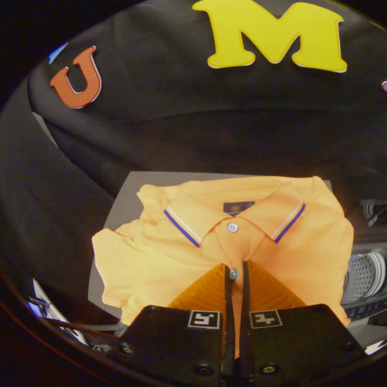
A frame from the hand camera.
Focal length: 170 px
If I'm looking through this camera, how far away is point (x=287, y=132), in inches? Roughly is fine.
about 18 inches

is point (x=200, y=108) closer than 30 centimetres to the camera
no

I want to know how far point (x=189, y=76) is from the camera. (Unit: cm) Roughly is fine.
about 35 centimetres

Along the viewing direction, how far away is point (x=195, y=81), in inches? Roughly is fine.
about 14 inches

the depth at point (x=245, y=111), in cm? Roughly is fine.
about 44 centimetres

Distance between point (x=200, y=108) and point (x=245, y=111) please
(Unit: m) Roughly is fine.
about 0.13 metres

